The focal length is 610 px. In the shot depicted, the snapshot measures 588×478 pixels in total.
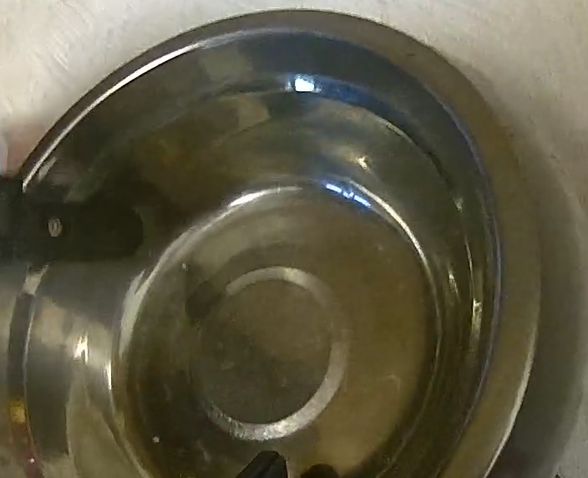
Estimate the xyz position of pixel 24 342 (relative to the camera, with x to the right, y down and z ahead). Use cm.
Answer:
(-7.8, 2.7, 16.3)

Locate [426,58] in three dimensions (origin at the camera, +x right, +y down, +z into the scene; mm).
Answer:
(29, -41, 134)

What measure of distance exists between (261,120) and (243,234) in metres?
0.03

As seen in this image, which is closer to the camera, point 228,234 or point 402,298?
point 402,298

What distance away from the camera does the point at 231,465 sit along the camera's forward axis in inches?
6.41

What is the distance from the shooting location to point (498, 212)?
10.9cm

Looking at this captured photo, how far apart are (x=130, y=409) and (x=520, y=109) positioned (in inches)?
6.47

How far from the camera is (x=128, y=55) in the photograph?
30.3cm

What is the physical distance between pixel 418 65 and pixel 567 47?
11.3 centimetres

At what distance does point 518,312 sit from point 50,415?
0.13 metres

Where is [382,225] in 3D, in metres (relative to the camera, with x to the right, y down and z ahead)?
(0.023, -0.004, 0.164)

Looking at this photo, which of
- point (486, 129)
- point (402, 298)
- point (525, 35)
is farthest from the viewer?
point (525, 35)

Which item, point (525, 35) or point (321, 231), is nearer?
point (321, 231)

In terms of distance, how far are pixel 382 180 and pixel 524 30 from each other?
0.11m

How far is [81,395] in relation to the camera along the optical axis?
0.17 meters

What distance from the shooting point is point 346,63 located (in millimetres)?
149

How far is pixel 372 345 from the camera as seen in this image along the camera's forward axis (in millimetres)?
159

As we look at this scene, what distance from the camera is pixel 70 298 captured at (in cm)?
17.2

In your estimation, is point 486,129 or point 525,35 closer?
point 486,129

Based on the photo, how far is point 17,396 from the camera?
0.16 m

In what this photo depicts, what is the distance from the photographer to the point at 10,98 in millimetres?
330

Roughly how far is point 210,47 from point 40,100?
0.20 meters

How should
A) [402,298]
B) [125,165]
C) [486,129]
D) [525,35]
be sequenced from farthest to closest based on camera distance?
[525,35] → [125,165] → [402,298] → [486,129]
